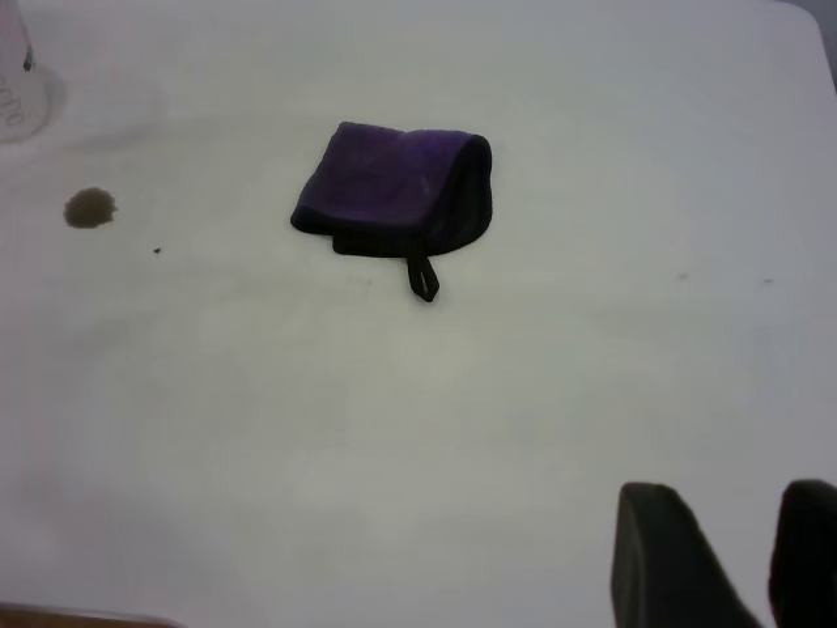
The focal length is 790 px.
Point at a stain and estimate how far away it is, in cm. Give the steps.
Position in the image: (89, 207)
Endpoints: (64, 208), (115, 208)
Apparent size = 115 - 64 = 51 px
Real size: about 3.7 cm
Distance = focal length * real size / apparent size = 790 * 3.7 / 51 = 57.3 cm
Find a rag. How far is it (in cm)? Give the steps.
Position in the image: (392, 189)
Endpoints: (326, 149), (482, 234)
Apparent size = sqrt((482 - 326)^2 + (234 - 149)^2) = 178 px
Real size: about 13.8 cm
Distance = focal length * real size / apparent size = 790 * 13.8 / 178 = 61.2 cm
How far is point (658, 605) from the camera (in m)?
0.088
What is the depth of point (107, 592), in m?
0.450
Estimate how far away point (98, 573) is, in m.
0.455
